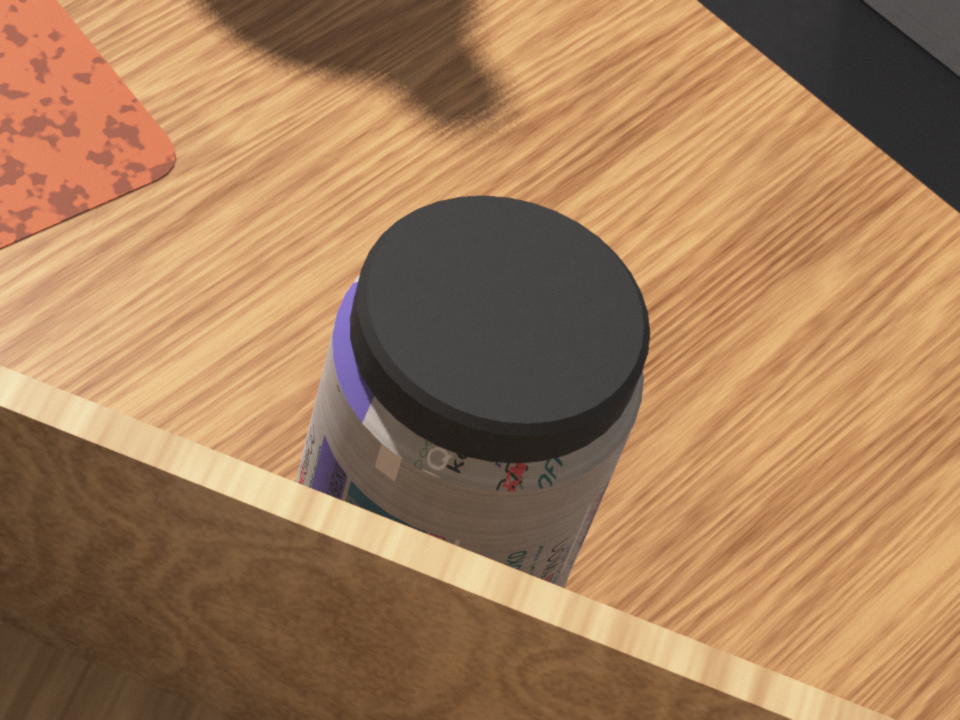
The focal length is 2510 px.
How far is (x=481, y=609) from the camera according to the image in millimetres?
449

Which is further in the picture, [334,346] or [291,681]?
[334,346]

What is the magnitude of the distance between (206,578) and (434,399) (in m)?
0.095

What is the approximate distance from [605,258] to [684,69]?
0.839 feet

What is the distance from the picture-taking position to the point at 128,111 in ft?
2.520

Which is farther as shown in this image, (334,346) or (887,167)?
(887,167)

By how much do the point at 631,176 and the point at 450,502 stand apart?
0.248m

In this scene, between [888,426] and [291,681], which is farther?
[888,426]

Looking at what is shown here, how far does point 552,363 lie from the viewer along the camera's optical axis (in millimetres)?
562

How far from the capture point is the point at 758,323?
2.519 feet

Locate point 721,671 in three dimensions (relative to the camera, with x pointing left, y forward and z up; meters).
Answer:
(-0.043, 0.447, -0.055)

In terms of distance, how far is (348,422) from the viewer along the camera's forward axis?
1.881 feet

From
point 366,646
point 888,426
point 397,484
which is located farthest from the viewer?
point 888,426

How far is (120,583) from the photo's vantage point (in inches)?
19.02

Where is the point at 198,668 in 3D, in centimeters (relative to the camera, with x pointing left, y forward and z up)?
(5.6, 49.8, -6.1)

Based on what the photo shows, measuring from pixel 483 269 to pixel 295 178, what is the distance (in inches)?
8.00

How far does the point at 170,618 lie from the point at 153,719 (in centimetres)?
3.0

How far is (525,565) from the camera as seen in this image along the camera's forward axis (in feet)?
1.954

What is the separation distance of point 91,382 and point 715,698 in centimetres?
30.7

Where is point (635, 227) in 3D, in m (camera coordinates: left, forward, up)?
(-0.048, 0.781, 0.041)

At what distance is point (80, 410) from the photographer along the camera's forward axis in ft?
1.486

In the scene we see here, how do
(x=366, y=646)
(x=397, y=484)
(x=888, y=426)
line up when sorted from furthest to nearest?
1. (x=888, y=426)
2. (x=397, y=484)
3. (x=366, y=646)

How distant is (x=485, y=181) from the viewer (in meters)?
0.780
